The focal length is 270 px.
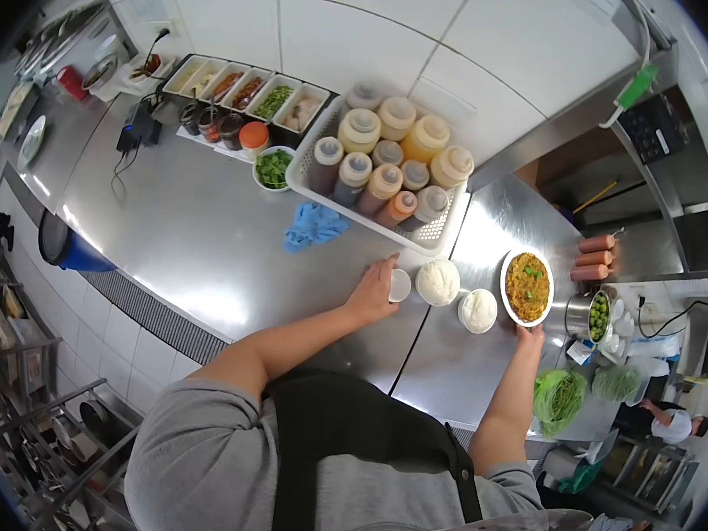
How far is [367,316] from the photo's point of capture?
51.4 centimetres

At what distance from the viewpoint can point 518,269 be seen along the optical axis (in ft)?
2.147

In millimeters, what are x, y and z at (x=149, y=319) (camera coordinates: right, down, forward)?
(-1180, 301, 1223)

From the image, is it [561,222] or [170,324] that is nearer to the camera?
[561,222]

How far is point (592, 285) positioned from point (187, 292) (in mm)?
1312

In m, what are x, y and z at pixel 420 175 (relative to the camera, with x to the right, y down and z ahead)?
(0.121, -0.166, 0.469)

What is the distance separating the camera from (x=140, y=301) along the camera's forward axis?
122.2cm

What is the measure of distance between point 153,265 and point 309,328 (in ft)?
1.585

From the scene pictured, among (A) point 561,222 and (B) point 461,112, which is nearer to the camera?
(B) point 461,112

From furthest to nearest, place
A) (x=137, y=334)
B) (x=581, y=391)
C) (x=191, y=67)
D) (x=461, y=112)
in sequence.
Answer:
1. (x=137, y=334)
2. (x=581, y=391)
3. (x=191, y=67)
4. (x=461, y=112)

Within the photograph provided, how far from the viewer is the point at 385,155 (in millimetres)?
467

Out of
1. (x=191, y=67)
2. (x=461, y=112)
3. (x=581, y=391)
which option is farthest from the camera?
(x=581, y=391)

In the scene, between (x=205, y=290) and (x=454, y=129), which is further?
(x=205, y=290)

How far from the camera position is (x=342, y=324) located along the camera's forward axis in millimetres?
482

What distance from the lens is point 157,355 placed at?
1.241m

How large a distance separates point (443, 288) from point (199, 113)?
0.704 metres

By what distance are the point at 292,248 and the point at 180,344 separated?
1176mm

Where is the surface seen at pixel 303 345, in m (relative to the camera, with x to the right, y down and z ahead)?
(-0.082, 0.129, 0.422)

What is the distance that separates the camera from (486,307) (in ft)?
1.895

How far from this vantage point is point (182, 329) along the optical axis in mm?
1272

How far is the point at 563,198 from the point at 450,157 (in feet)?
6.198

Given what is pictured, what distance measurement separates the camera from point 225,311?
572mm

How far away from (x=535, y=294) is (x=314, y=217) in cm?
64.0
